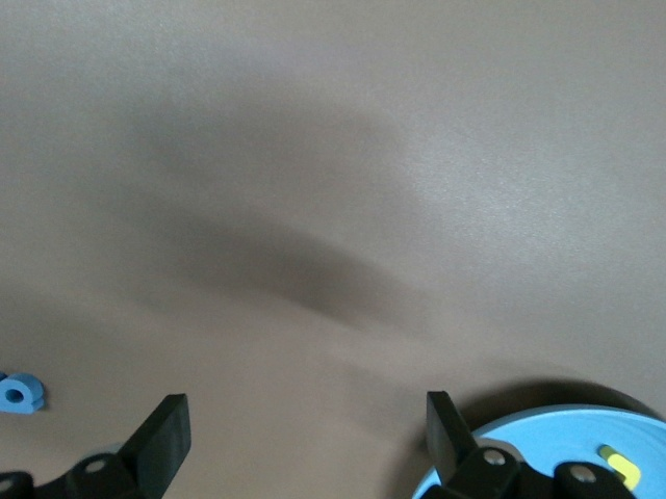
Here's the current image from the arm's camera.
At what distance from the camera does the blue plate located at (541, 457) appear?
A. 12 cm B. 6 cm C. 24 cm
C
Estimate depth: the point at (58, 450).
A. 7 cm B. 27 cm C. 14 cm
B
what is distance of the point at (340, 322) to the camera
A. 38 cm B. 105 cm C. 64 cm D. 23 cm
D
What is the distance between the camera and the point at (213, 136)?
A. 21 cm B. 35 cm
A
